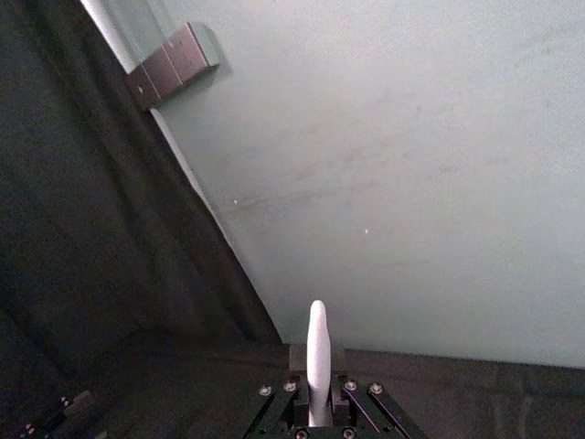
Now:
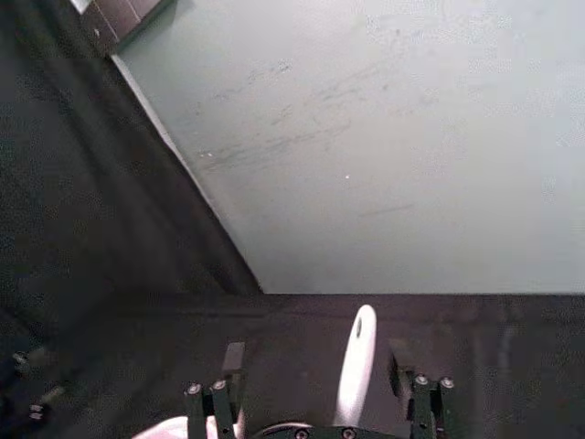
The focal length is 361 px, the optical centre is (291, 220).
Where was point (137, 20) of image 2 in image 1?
[179, 83]
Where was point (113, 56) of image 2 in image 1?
[152, 110]
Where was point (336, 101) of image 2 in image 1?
[359, 163]
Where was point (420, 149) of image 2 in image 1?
[436, 210]
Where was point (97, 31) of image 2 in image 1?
[141, 89]
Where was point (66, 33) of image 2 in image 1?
[112, 90]
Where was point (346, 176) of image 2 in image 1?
[366, 231]
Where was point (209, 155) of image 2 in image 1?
[234, 202]
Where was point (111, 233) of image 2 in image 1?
[138, 272]
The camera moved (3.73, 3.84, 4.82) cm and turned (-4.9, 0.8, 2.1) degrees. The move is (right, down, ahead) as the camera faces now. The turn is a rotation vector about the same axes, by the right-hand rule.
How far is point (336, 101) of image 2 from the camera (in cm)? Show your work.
Same point in image 1: (359, 163)
Lens distortion: small
Without the rotation = (359, 163) rotated by (4.9, -0.8, -2.1) degrees = (352, 129)
Parallax in y = 129 − 101 = 28 px
Pixels from centre = 129 − 220 = -91 px
Depth = (focal length × move down − pixels from centre × move ahead) / parallax = (361 × 3.84 − (-91) × 4.82) / 28 = (1386.24 − (-438.62)) / 28 = 1824.86 / 28 = 65.2 cm
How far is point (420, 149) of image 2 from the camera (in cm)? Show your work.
Same point in image 1: (436, 210)
Lens distortion: small
Without the rotation = (436, 210) rotated by (4.9, -0.8, -2.1) degrees = (430, 174)
Parallax in y = 174 − 149 = 25 px
Pixels from centre = 174 − 220 = -46 px
Depth = (focal length × move down − pixels from centre × move ahead) / parallax = (361 × 3.84 − (-46) × 4.82) / 25 = (1386.24 − (-221.72)) / 25 = 1607.96 / 25 = 64.3 cm
